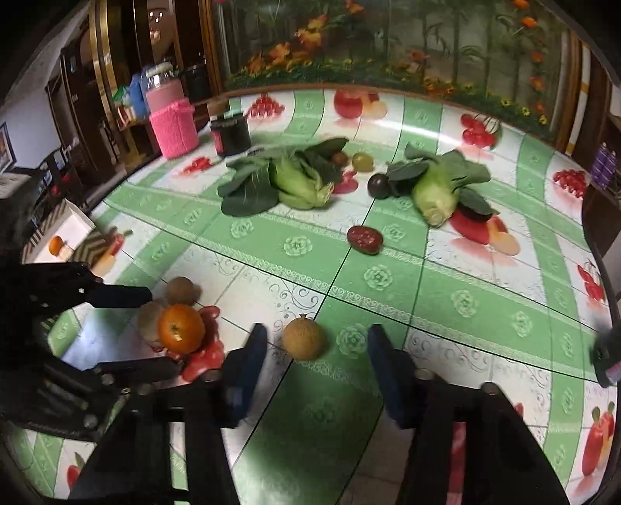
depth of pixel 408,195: 23.2 centimeters
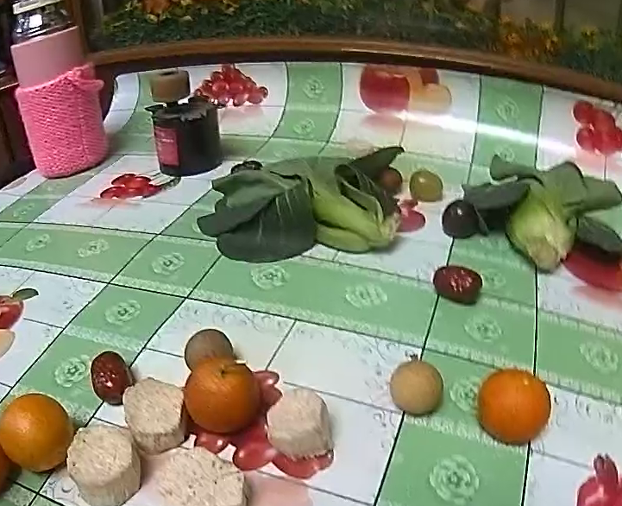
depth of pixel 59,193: 45.3 centimeters
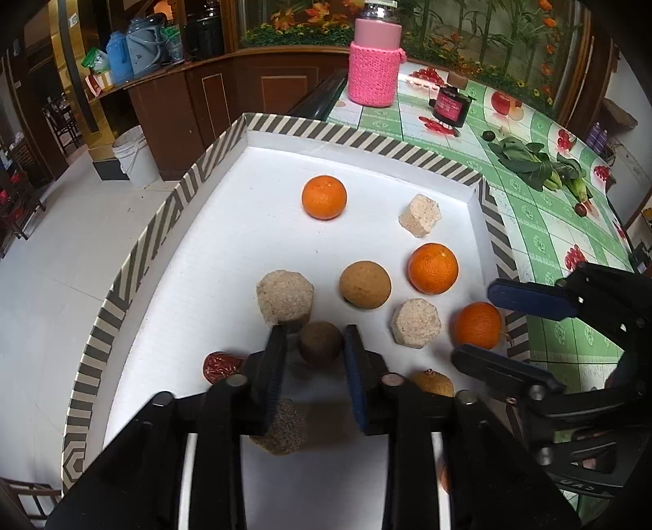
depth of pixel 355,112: 30.8 centimeters
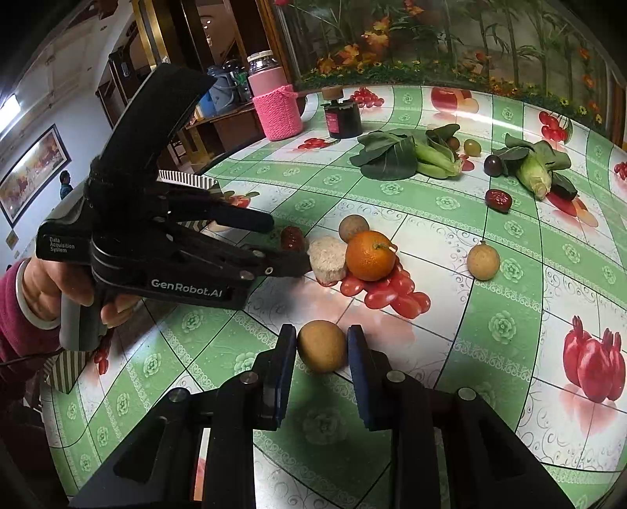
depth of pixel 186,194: 15.8 centimeters
